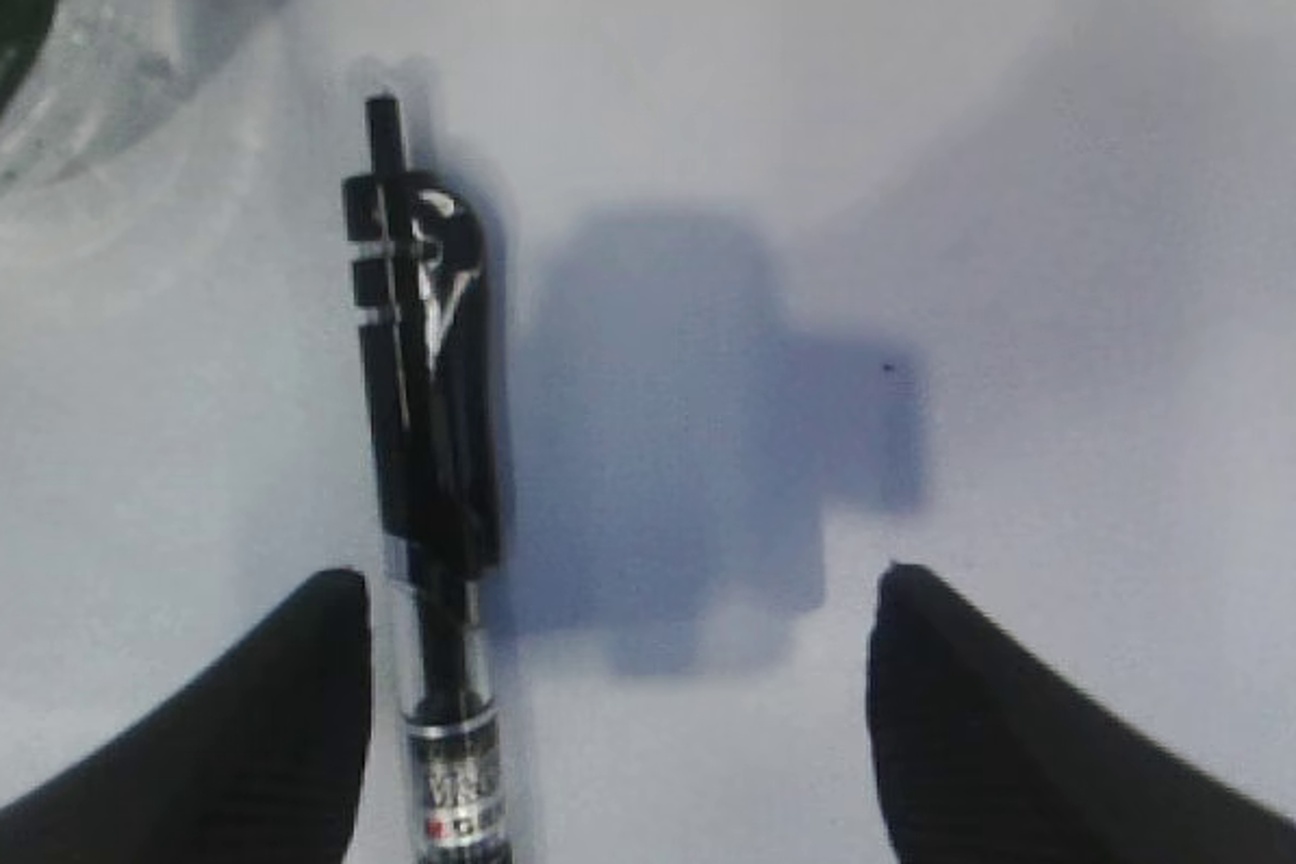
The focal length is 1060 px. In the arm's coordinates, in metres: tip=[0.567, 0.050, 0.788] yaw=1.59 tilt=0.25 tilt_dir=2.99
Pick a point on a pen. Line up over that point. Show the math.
Pen: at (420, 265)
Spot straight below the gripper: (615, 599)
Gap right in the picture ~ -0.023 m
Gap up in the picture ~ 0.042 m
Picture right, in the arm's axes = (cos(yaw), sin(yaw)) = (cos(1.59), sin(1.59)) = (-0.019, 1.000)
Picture up, in the arm's axes = (-sin(yaw), cos(yaw)) = (-1.000, -0.019)
Move = gap right * picture right + gap up * picture up = -0.023 * (-0.019, 1.000) + 0.042 * (-1.000, -0.019) = (-0.042, -0.024) m
Target = tip + move = (0.567, 0.050) + (-0.042, -0.024) = (0.525, 0.026) m
Distance to move = sqrt((-0.042)**2 + (-0.024)**2) = 0.048 m
Lined up before the move (within 0.02 m)? 0.048 >= 0.02, so no
